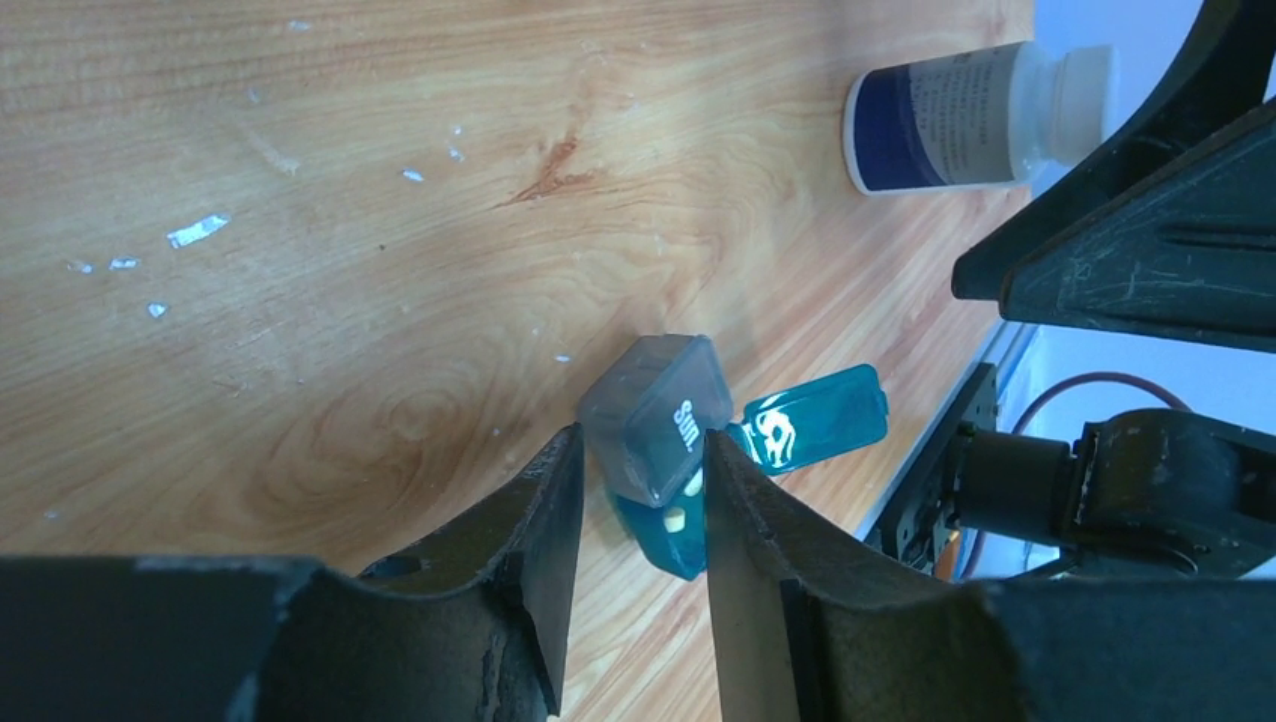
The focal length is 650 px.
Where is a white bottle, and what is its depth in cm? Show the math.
Position in the image: (959, 121)
Edge pixels: (974, 52), (989, 185)
Size in pixels = sqrt((989 - 974)**2 + (185 - 52)**2) = 134 px
True size ~ 4.8 cm
Distance = focal length * true size / size in pixels = 650 * 4.8 / 134 = 23.3 cm
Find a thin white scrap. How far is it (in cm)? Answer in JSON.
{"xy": [184, 236], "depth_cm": 9.7}
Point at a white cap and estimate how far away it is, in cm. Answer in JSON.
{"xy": [1082, 128], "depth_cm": 21.6}
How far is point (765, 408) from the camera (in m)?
0.176
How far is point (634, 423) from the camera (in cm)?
14.7
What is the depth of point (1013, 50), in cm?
22.6
